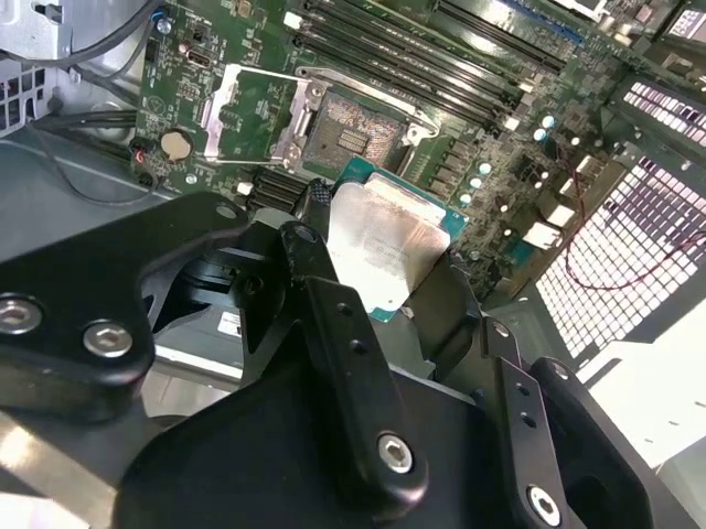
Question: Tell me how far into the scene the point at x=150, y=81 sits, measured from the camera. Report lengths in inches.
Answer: Estimated at 11.2 in.

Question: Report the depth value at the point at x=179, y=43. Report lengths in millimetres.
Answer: The point at x=179, y=43 sits about 271 mm away.

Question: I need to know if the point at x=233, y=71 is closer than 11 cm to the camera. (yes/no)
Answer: no

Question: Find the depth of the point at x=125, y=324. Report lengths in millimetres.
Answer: It's 64 mm away.

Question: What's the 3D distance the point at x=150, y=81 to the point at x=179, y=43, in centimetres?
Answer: They're about 3.3 cm apart.

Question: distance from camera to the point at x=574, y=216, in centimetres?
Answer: The point at x=574, y=216 sits about 30.3 cm away.

